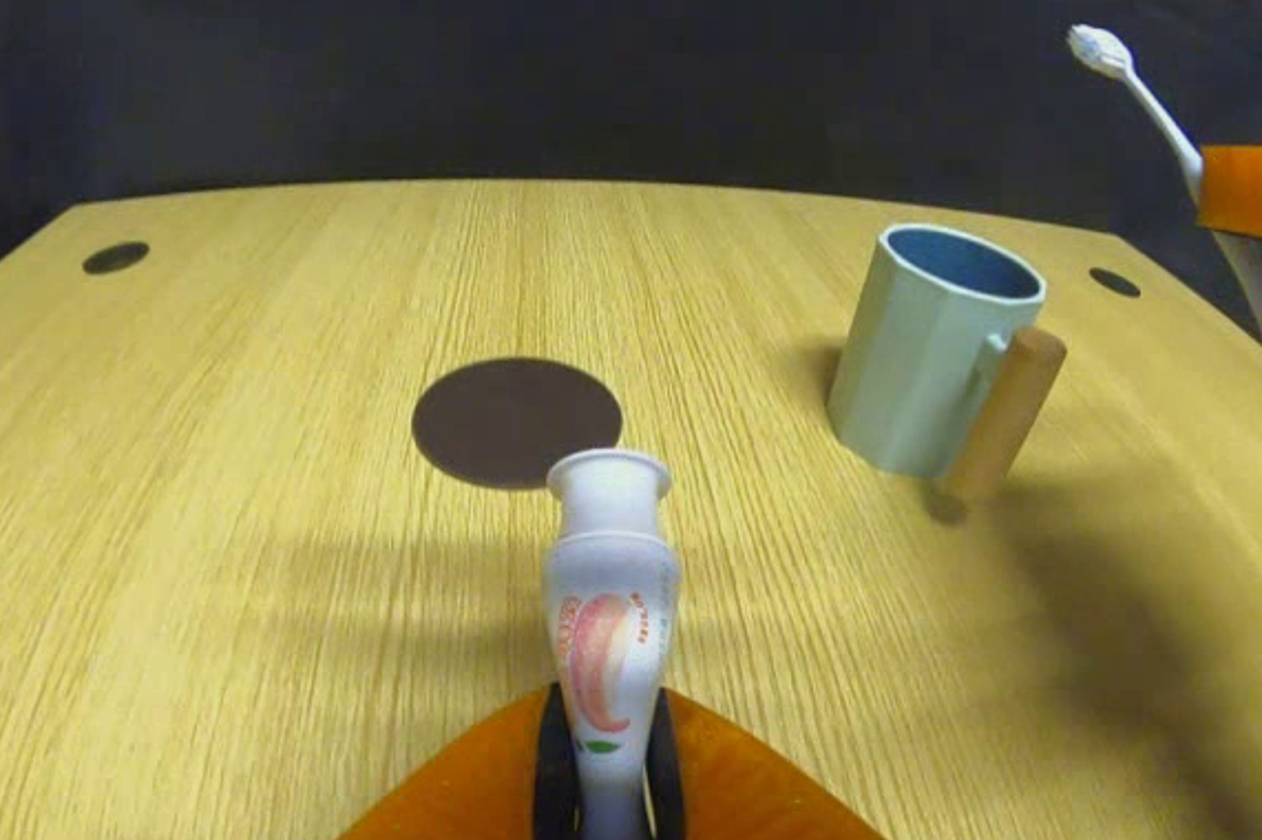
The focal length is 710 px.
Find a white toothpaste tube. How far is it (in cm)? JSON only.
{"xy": [606, 562], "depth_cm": 13.5}
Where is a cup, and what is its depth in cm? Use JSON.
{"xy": [951, 359], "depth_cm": 25.9}
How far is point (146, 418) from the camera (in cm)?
30.5
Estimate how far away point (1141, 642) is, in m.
0.219
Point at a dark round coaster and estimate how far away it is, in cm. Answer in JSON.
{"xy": [509, 414], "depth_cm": 32.4}
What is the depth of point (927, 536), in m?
0.271
